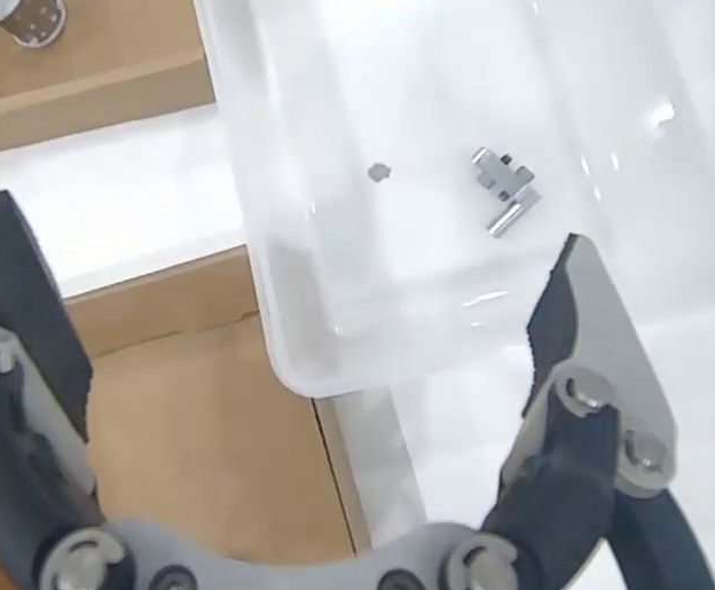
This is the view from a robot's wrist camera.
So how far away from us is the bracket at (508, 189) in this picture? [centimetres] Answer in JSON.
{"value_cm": 32.8}
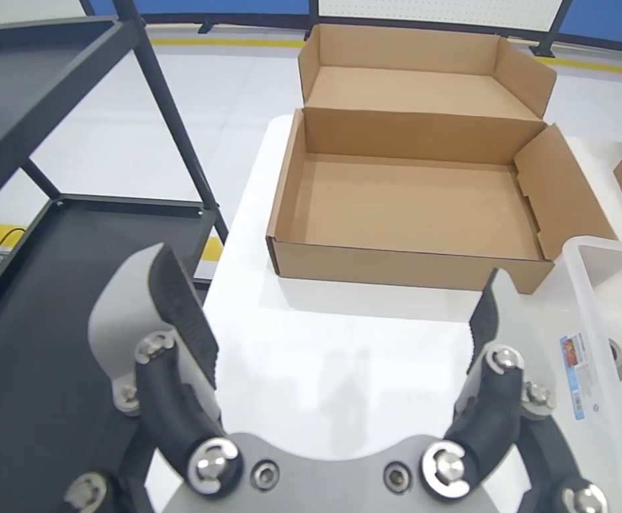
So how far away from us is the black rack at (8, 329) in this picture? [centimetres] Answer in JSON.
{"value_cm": 55.1}
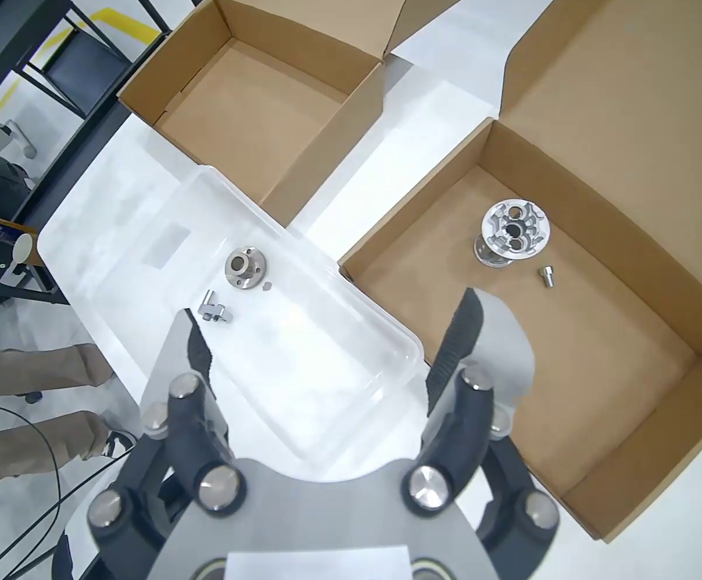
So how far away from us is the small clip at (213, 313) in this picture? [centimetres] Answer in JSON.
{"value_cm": 34.3}
